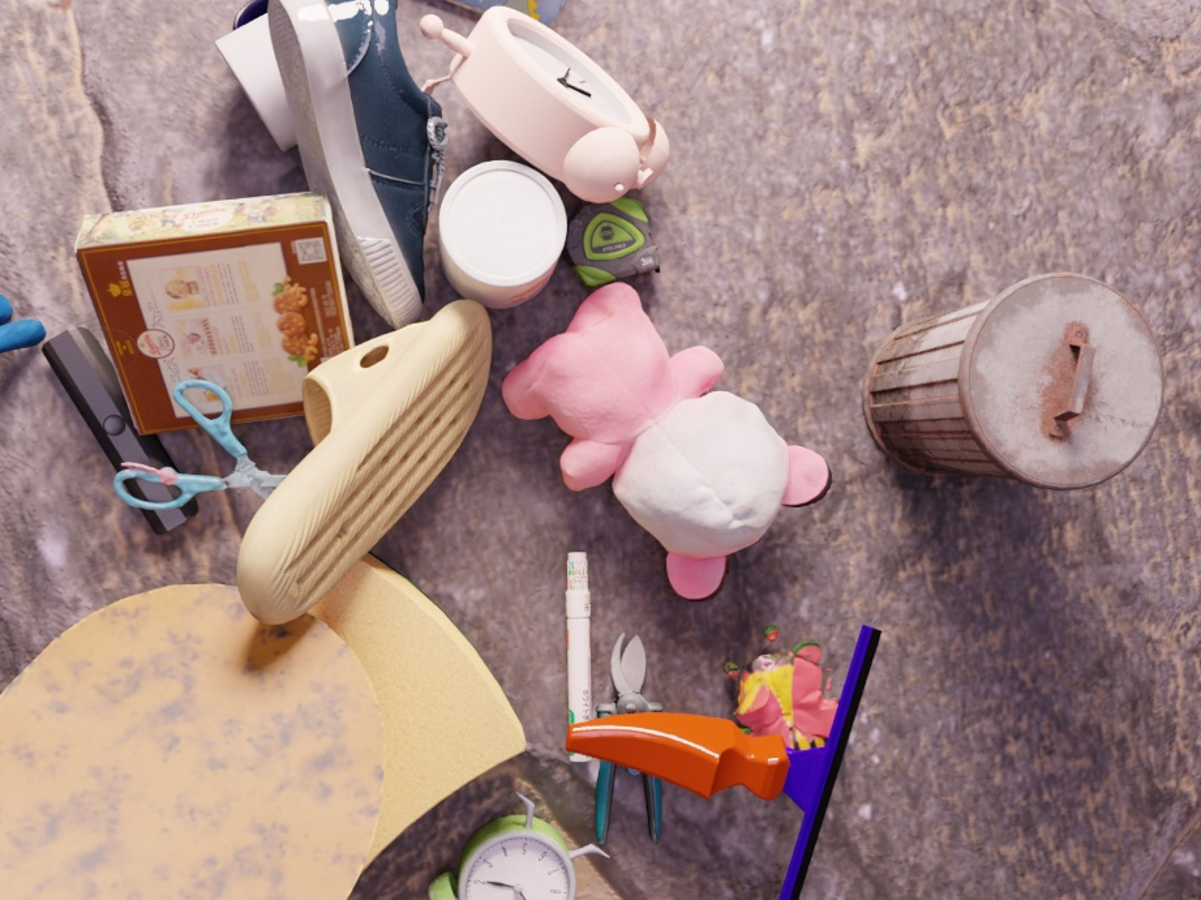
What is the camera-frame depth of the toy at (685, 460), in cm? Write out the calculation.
Edge pixels: (554, 335), (760, 537)
Real size parallel to the image plane ~ 19.9 cm
Apparent size = sqrt((760 - 554)**2 + (537 - 335)**2) = 289 px
Focal length ~ 1200 px
Distance from the camera = focal length * real size / apparent size = 1200 * 19.9 / 289 = 82.6 cm
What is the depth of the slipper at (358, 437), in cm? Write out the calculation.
Edge pixels: (484, 308), (237, 590)
Real size parallel to the image plane ~ 23.4 cm
Apparent size = sqrt((484 - 237)**2 + (590 - 308)**2) = 375 px
Distance from the camera = focal length * real size / apparent size = 1200 * 23.4 / 375 = 74.9 cm
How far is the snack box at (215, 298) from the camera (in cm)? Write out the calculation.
Edge pixels: (100, 328), (347, 296)
Real size parallel to the image plane ~ 15.8 cm
Apparent size = sqrt((347 - 100)**2 + (328 - 296)**2) = 249 px
Distance from the camera = focal length * real size / apparent size = 1200 * 15.8 / 249 = 76.1 cm
